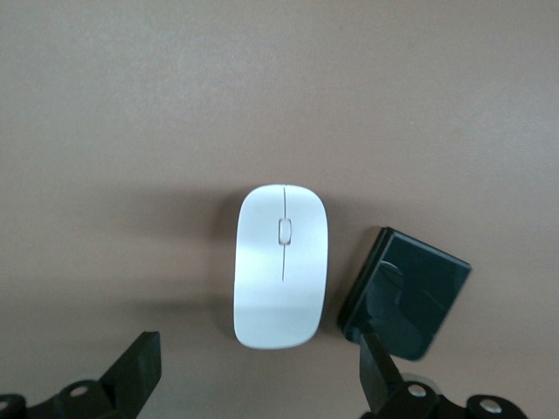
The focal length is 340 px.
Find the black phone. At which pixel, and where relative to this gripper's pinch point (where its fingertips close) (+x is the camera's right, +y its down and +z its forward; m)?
(403, 292), offset (0.097, -0.005, 0.077)

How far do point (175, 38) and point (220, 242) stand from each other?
0.410ft

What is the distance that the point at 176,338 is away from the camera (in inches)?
9.14

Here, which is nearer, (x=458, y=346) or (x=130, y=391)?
(x=130, y=391)

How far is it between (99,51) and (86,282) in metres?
0.138

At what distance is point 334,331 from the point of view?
0.834ft

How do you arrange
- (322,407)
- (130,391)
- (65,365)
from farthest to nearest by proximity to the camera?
(322,407) > (65,365) > (130,391)

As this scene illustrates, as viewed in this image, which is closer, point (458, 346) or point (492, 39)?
point (492, 39)

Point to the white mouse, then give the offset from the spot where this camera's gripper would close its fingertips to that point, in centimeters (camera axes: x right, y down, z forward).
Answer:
[281,266], offset (1.0, -2.9, 4.8)

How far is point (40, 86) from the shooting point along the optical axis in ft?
0.611

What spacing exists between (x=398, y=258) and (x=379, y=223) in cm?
2.8

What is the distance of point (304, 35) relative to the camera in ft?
0.671

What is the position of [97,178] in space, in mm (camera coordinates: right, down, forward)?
(-111, -21, 201)

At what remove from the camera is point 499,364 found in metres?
0.288

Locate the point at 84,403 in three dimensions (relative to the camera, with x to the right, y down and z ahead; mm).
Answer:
(-59, 57, 100)

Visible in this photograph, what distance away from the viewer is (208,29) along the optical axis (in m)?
0.195

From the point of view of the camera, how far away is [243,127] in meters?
0.210

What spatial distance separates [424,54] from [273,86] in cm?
10.2

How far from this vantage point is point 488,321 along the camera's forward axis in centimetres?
27.6
